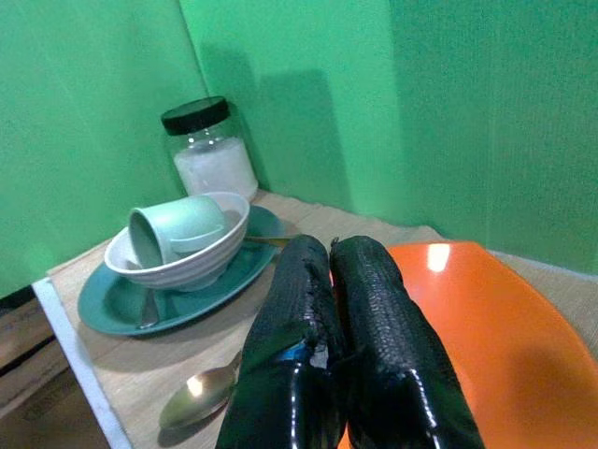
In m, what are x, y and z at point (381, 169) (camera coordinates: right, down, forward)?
(0.086, -0.053, 0.396)

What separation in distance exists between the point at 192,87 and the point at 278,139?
0.180m

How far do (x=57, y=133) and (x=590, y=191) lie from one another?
1.930ft

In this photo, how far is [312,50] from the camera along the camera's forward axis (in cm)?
39.1

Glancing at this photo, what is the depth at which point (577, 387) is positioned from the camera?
18.6cm

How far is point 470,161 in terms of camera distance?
1.037ft

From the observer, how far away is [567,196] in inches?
10.74

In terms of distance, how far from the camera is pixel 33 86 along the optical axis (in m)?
0.481

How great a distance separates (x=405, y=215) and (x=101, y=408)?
1.081 feet

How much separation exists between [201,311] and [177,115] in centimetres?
29.7

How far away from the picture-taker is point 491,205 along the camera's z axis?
12.65 inches

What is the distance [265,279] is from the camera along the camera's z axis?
38.4 centimetres

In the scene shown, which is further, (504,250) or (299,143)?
(299,143)

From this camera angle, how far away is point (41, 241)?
52.7cm

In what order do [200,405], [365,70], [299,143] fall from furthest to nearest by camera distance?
[299,143] > [365,70] > [200,405]

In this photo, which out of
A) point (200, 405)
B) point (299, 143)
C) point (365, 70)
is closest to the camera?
point (200, 405)

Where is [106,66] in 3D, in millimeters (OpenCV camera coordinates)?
(-265, -210, 516)

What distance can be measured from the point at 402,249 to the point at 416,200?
11.1cm

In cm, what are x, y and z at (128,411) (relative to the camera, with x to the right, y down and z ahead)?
(-13.2, 14.7, 29.1)

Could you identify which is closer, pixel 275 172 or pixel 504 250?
pixel 504 250

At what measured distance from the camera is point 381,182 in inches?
15.95

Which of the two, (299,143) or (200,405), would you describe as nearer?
(200,405)

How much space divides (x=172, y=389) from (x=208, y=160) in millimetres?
310
